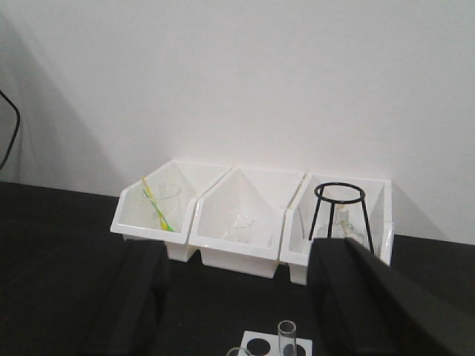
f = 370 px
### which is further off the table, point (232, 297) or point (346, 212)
point (346, 212)

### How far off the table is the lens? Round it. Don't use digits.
fifteen inches

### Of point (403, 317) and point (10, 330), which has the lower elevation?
point (10, 330)

